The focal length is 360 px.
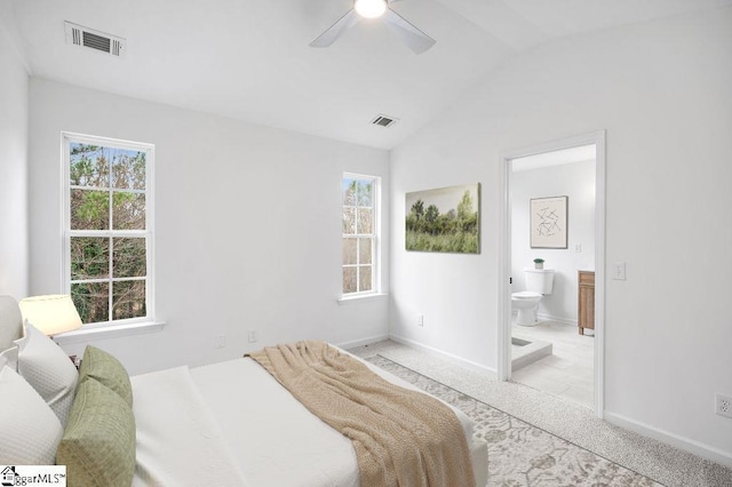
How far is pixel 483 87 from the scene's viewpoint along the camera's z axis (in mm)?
3523

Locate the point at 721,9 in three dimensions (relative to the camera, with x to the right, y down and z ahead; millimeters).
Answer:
(2118, -1395, 2162)

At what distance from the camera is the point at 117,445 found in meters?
1.11

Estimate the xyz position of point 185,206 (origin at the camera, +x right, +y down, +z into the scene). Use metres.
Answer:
(-1.60, -0.33, 3.22)

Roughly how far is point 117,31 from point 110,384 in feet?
7.24

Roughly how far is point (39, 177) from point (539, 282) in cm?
593

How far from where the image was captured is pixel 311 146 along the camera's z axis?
157 inches

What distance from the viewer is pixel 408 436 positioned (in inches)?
58.3

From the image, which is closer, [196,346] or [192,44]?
[192,44]

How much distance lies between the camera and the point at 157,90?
9.63 feet

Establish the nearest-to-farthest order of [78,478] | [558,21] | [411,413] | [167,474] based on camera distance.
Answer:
[78,478]
[167,474]
[411,413]
[558,21]

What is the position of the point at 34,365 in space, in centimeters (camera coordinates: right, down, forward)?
(-125, 46, 137)

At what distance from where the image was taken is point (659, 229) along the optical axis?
2.42m

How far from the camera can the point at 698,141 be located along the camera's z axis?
2.26 m

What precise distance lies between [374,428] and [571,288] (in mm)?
4988

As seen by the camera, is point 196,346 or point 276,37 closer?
point 276,37

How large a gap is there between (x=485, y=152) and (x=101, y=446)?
11.4 ft

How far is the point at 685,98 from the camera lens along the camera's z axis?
2.30 meters

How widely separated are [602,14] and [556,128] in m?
0.80

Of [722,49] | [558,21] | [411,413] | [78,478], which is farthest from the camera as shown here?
[558,21]

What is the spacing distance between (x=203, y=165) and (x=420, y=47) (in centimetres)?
215

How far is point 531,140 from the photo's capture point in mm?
3146

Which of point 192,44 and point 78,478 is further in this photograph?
point 192,44
